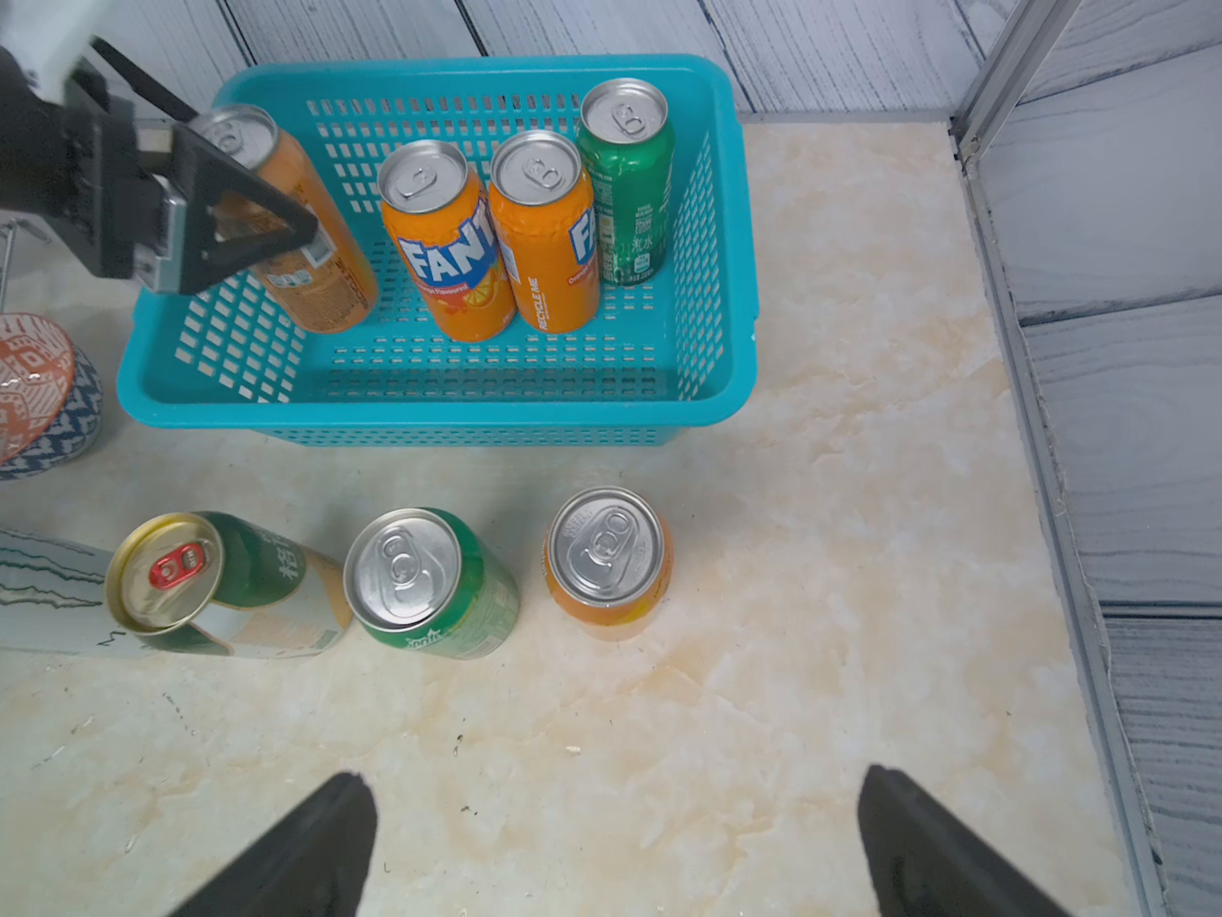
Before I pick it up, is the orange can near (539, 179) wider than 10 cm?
No.

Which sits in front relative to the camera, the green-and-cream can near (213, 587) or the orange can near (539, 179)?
The green-and-cream can.

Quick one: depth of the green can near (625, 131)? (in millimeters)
311 mm.

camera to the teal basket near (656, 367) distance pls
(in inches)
15.3 in.

